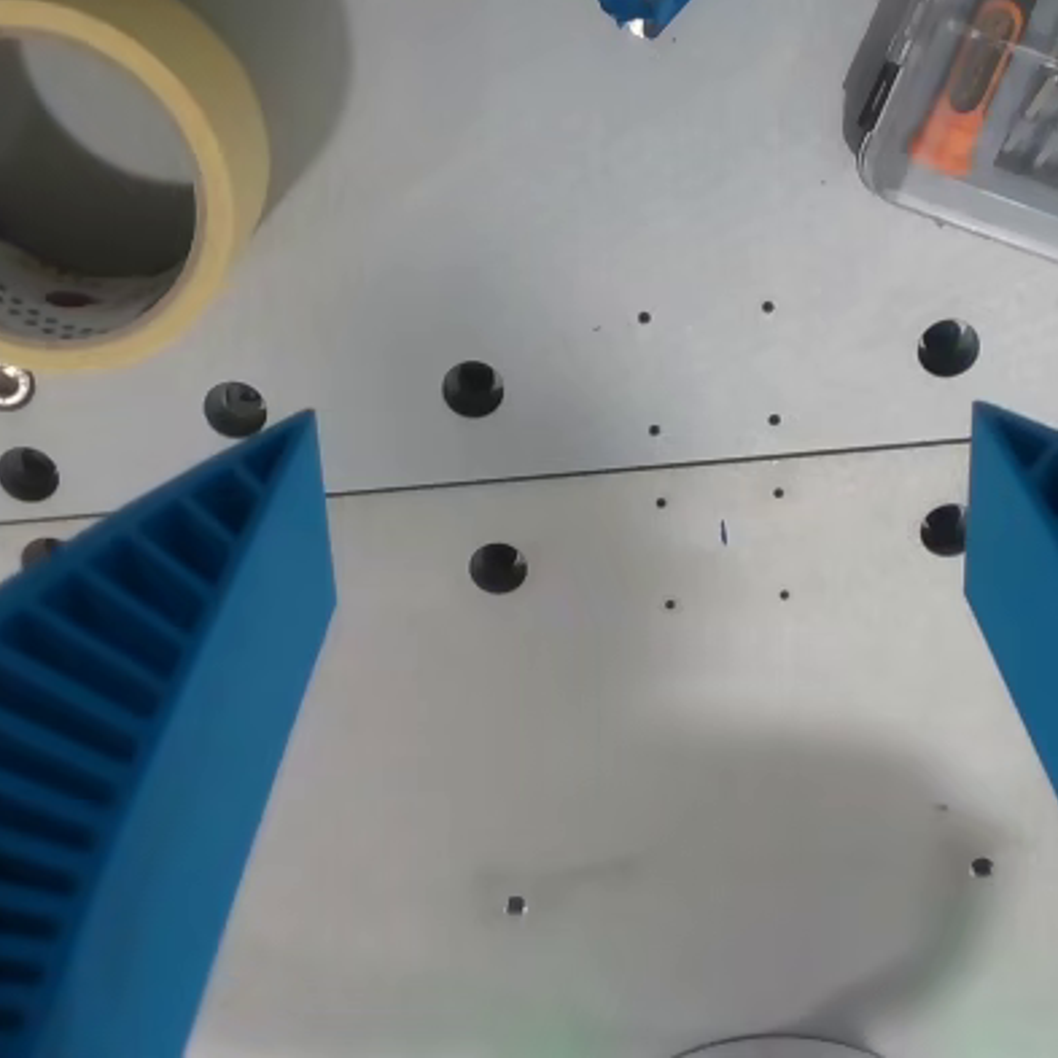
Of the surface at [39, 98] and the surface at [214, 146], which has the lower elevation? The surface at [39, 98].
